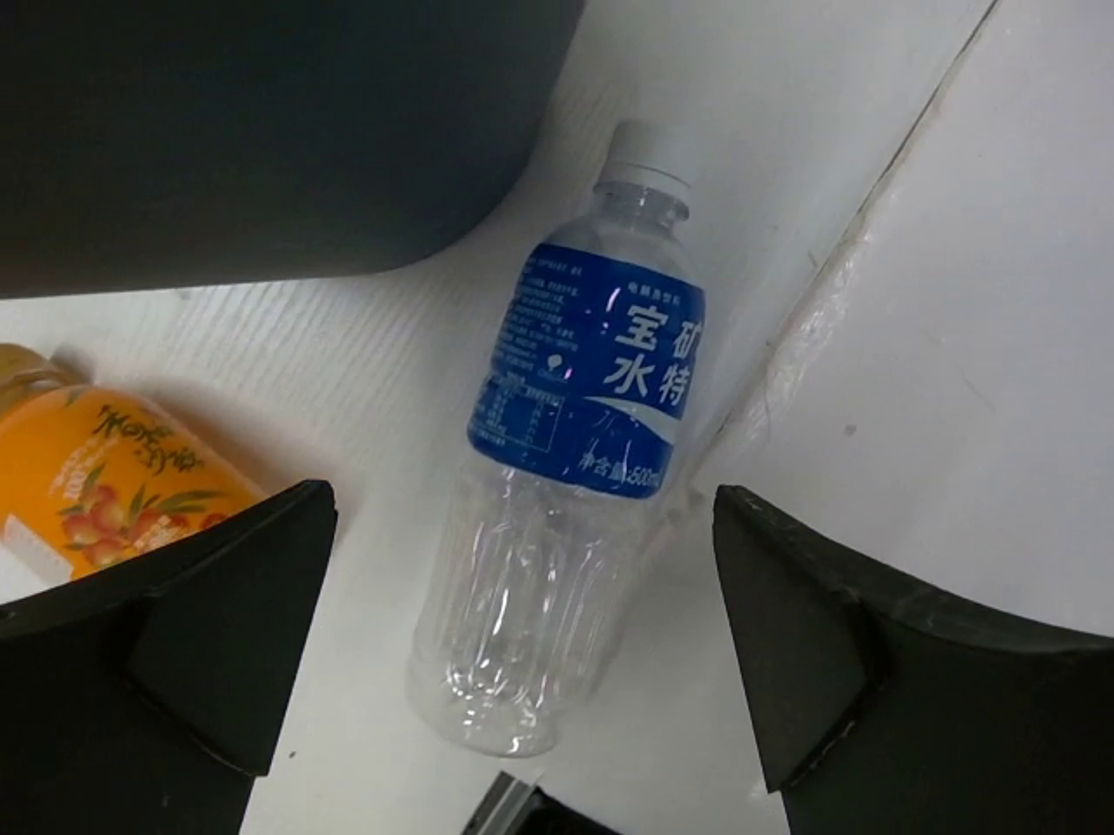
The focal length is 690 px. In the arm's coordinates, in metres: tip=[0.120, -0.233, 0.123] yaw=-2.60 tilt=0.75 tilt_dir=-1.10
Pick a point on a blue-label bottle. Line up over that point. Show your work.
Blue-label bottle: pixel (583, 409)
Where the gripper would land: (516, 453)
Offset right in the image ≈ 0.020 m
Offset up in the image ≈ 0.014 m
Image right, in the arm's axes = (cos(yaw), sin(yaw)) = (cos(-2.60), sin(-2.60)) = (-0.857, -0.516)
Image up, in the arm's axes = (-sin(yaw), cos(yaw)) = (0.516, -0.857)
Move = offset right × image right + offset up × image up = 0.020 × (-0.857, -0.516) + 0.014 × (0.516, -0.857) = (-0.010, -0.022) m
Goal = tip + move = (0.120, -0.233) + (-0.010, -0.022) = (0.110, -0.255) m
Length of the move = √((-0.010)² + (-0.022)²) = 0.024 m
Lined up already (within 0.02 m)? 0.024 ≥ 0.02, so no
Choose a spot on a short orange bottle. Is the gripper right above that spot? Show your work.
Short orange bottle: pixel (105, 489)
Where the gripper would land: (516, 453)
Offset right in the image ≈ -0.120 m
Offset up in the image ≈ -0.009 m
Image right, in the arm's axes = (cos(yaw), sin(yaw)) = (cos(-2.60), sin(-2.60)) = (-0.857, -0.516)
Image up, in the arm's axes = (-sin(yaw), cos(yaw)) = (0.516, -0.857)
Move = offset right × image right + offset up × image up = -0.120 × (-0.857, -0.516) + (-0.009) × (0.516, -0.857) = (0.098, 0.070) m
Goal = tip + move = (0.120, -0.233) + (0.098, 0.070) = (0.218, -0.163) m
Length of the move = √(0.098² + 0.070²) = 0.120 m
Lined up (within 0.02 m)? 0.120 ≥ 0.02, so no
